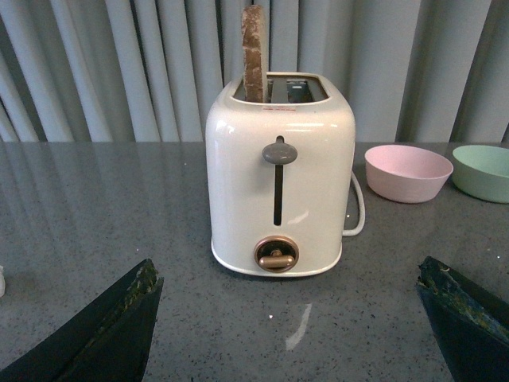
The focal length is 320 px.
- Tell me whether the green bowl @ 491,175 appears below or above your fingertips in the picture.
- above
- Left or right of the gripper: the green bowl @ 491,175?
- right
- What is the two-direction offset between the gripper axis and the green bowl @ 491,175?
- right 30.0 cm; down 11.2 cm
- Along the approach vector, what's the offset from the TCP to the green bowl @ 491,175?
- 28.8 cm
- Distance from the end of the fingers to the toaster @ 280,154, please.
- 11.5 cm
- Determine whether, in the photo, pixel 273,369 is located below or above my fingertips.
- below
